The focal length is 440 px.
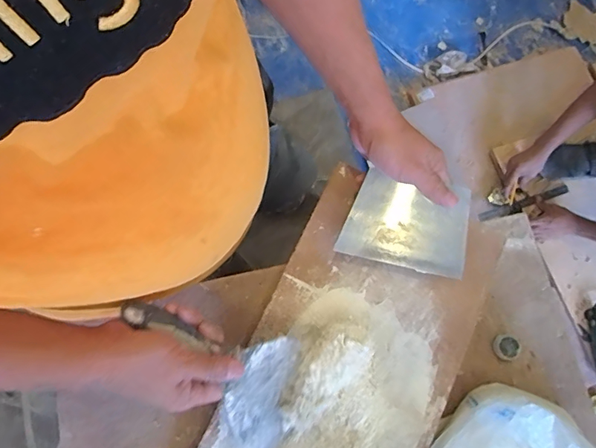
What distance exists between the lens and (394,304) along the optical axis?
0.514 m

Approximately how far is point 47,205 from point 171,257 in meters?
0.098

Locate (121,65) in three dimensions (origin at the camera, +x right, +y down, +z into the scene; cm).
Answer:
(-6.9, -6.2, 17.1)

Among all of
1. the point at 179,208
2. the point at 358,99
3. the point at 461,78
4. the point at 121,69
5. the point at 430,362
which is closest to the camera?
the point at 121,69

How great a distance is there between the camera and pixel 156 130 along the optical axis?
218mm

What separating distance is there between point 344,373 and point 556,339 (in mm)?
292

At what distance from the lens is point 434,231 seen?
48.6cm

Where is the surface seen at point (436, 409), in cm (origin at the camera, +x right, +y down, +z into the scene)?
(15.4, 20.6, 48.5)

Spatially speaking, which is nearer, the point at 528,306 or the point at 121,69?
the point at 121,69

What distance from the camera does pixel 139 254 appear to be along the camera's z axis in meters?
0.275

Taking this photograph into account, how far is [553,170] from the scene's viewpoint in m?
1.393

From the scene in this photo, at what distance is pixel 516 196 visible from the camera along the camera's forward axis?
4.541 ft

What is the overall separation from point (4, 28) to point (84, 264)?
0.155 meters

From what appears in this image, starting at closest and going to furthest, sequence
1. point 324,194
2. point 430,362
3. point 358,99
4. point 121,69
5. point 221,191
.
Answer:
1. point 121,69
2. point 221,191
3. point 358,99
4. point 430,362
5. point 324,194

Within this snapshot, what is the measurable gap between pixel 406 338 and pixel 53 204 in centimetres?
40.6

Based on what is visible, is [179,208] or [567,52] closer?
[179,208]

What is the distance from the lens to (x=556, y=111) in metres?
1.523

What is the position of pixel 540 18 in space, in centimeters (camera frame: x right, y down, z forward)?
(92.6, -78.4, 166.6)

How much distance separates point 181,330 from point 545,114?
60.46 inches

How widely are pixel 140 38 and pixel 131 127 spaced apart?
54mm

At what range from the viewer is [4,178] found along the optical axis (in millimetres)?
195

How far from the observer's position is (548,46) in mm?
1627
